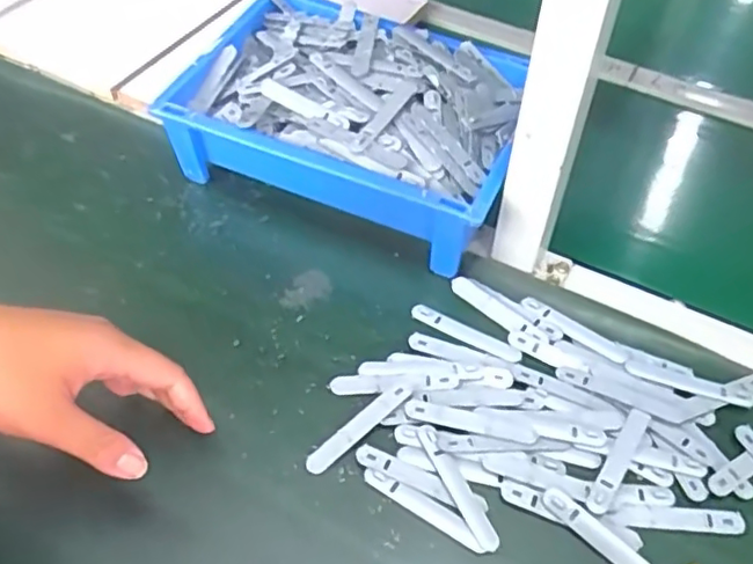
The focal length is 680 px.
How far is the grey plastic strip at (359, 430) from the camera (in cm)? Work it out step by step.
Opposite edges: (308, 472), (407, 386)
True size ≈ 9.5 cm
Apparent size = sqrt((407 - 308)^2 + (472 - 386)^2) = 131 px
Distance from the camera = focal length * true size / apparent size = 680 * 9.5 / 131 = 49.3 cm
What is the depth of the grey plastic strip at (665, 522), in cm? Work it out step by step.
Opposite edges: (604, 515), (746, 525)
True size ≈ 9.6 cm
Apparent size = sqrt((746 - 604)^2 + (525 - 515)^2) = 142 px
Distance from the camera = focal length * true size / apparent size = 680 * 9.6 / 142 = 46.0 cm
